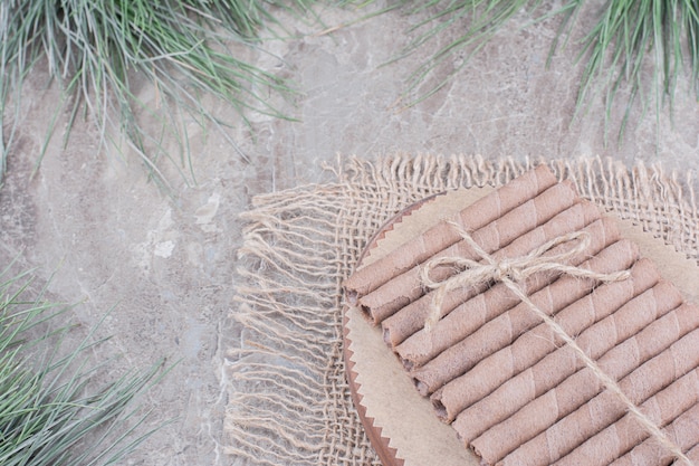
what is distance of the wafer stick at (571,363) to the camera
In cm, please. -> I'd say 53.6 cm.
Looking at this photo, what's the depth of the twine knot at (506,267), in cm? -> 55.1 cm.
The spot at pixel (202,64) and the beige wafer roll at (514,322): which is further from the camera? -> The spot at pixel (202,64) sits farther back.
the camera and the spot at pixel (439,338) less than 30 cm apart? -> no
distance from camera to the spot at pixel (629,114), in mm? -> Roughly 723 mm.
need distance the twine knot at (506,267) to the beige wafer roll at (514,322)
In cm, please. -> Around 2.6 cm.
